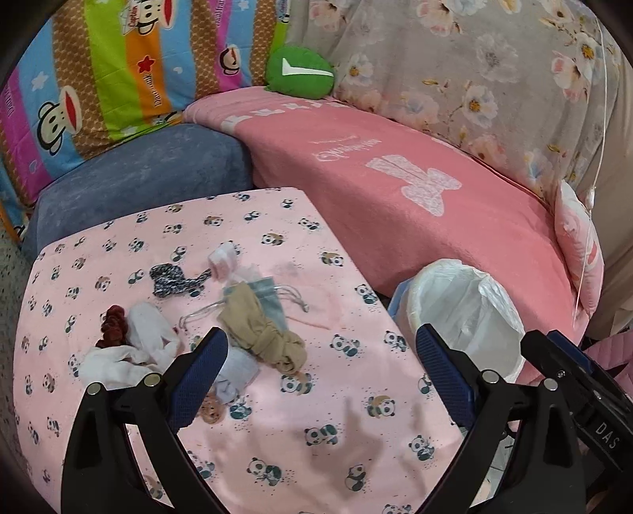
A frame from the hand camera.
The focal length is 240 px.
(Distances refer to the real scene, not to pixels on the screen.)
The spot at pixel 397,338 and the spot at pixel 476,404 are 0.252 m apart.
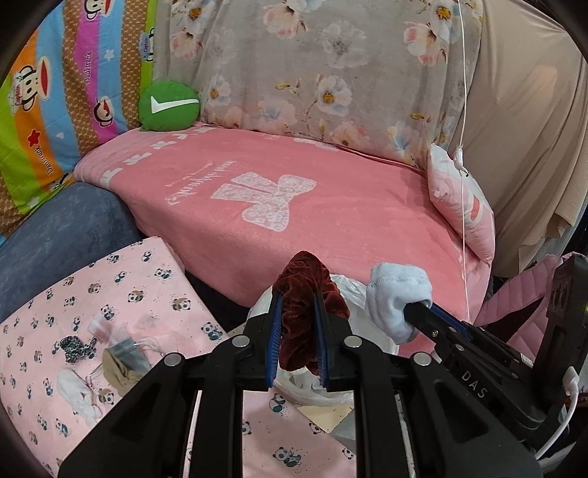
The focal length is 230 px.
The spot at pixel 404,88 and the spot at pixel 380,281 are 0.858 m apart.
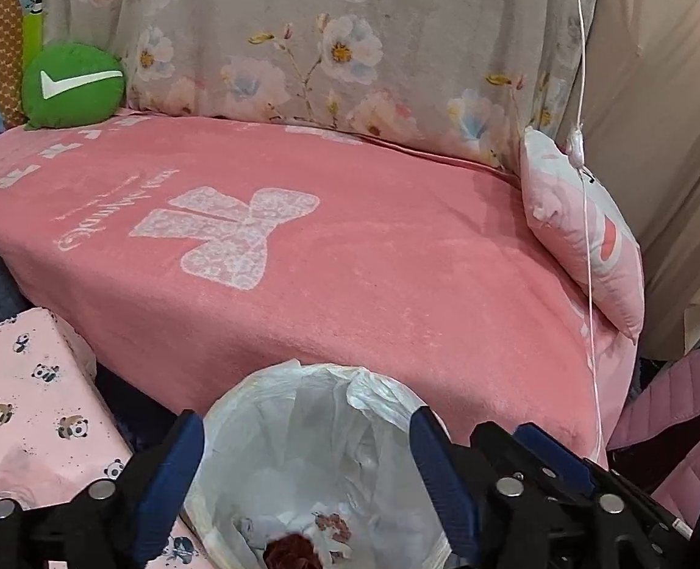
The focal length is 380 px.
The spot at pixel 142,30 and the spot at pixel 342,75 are 0.594 m apart.
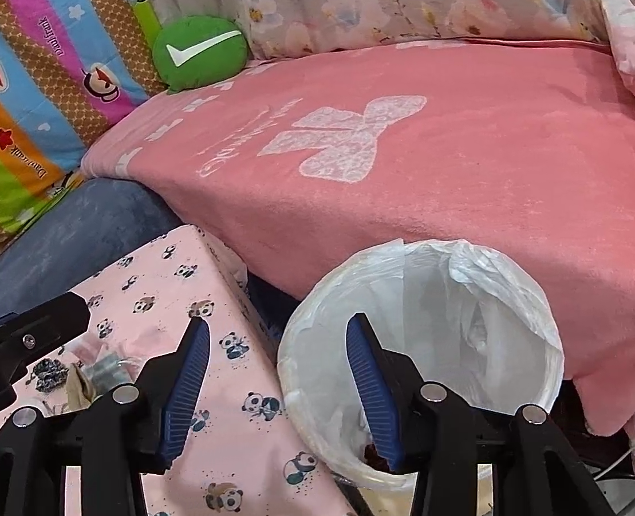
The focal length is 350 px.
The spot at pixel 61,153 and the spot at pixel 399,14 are 1.084 m apart.
